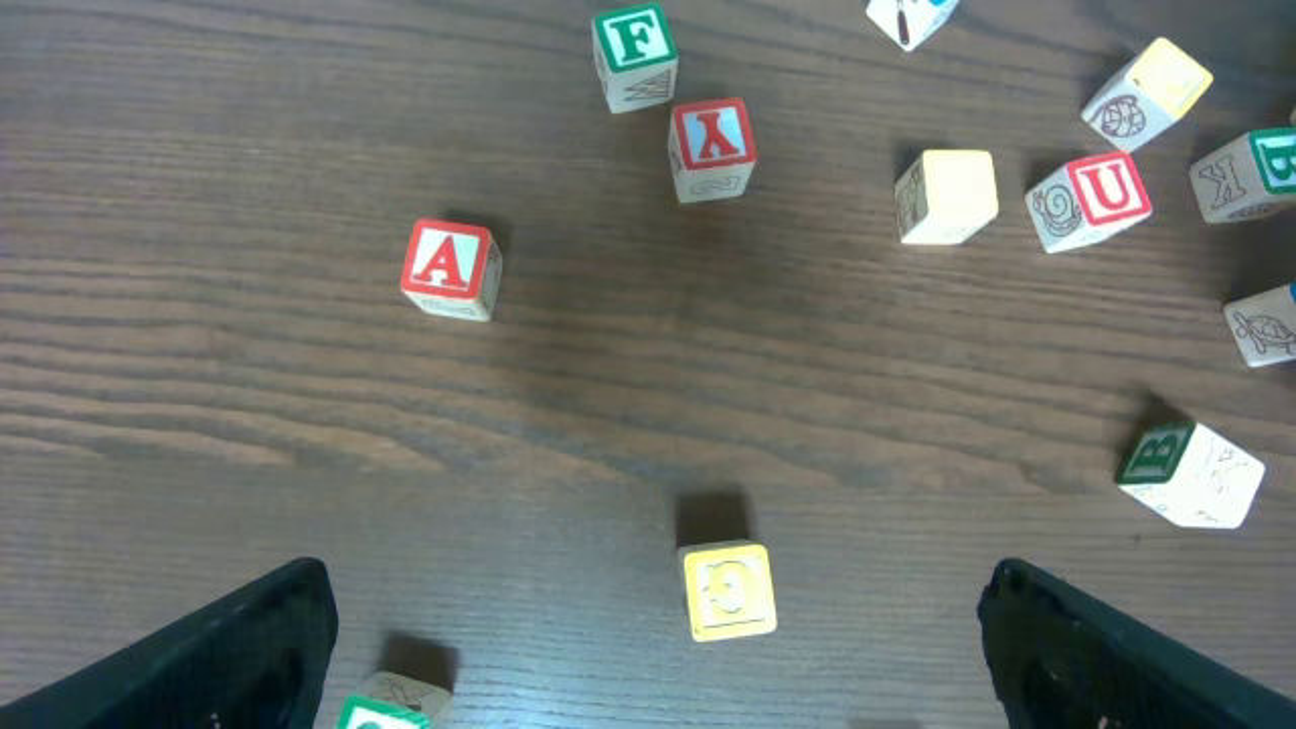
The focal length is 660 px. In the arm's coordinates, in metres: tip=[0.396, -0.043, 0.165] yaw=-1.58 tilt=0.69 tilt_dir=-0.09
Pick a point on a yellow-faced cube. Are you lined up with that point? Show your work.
Yellow-faced cube: at (721, 568)
Where the gripper would land, going straight down: (620, 548)
Offset right in the picture ≈ 0.035 m
Offset up in the picture ≈ -0.006 m
Picture right, in the arm's axes = (cos(yaw), sin(yaw)) = (cos(-1.58), sin(-1.58)) = (-0.009, -1.000)
Picture up, in the arm's axes = (-sin(yaw), cos(yaw)) = (1.000, -0.009)
Move = offset right × picture right + offset up × picture up = 0.035 × (-0.009, -1.000) + (-0.006) × (1.000, -0.009) = (-0.006, -0.035) m
Goal = tip + move = (0.396, -0.043) + (-0.006, -0.035) = (0.390, -0.078) m
Distance to move = √((-0.006)² + (-0.035)²) = 0.036 m
Lined up (within 0.02 m)? 0.036 ≥ 0.02, so no
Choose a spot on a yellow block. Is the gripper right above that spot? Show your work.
Yellow block: at (1167, 73)
Where the gripper would land, going straight down: (620, 548)
Offset right in the picture ≈ 0.232 m
Offset up in the picture ≈ 0.200 m
Picture right, in the arm's axes = (cos(yaw), sin(yaw)) = (cos(-1.58), sin(-1.58)) = (-0.009, -1.000)
Picture up, in the arm's axes = (-sin(yaw), cos(yaw)) = (1.000, -0.009)
Move = offset right × picture right + offset up × picture up = 0.232 × (-0.009, -1.000) + 0.200 × (1.000, -0.009) = (0.198, -0.234) m
Goal = tip + move = (0.396, -0.043) + (0.198, -0.234) = (0.594, -0.277) m
Distance to move = √(0.198² + (-0.234)²) = 0.307 m
Lined up (within 0.02 m)? 0.307 ≥ 0.02, so no
